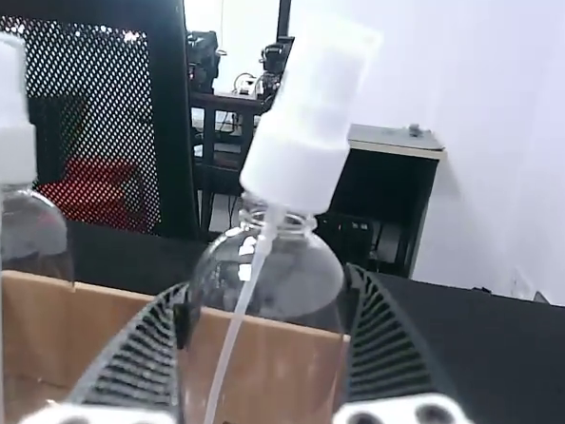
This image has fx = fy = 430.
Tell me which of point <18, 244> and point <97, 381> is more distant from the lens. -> point <18, 244>
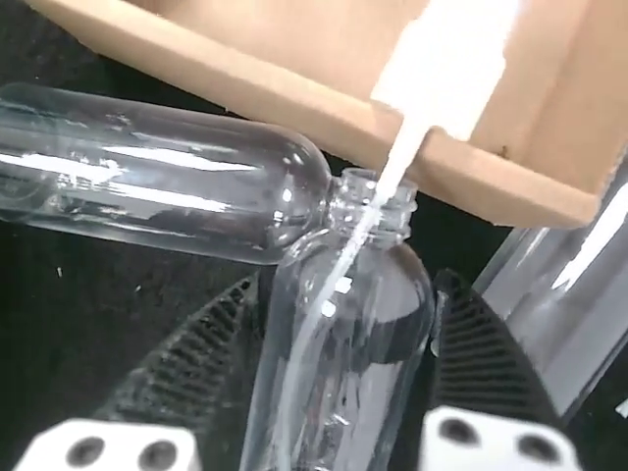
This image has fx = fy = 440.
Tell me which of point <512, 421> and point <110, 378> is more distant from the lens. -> point <110, 378>
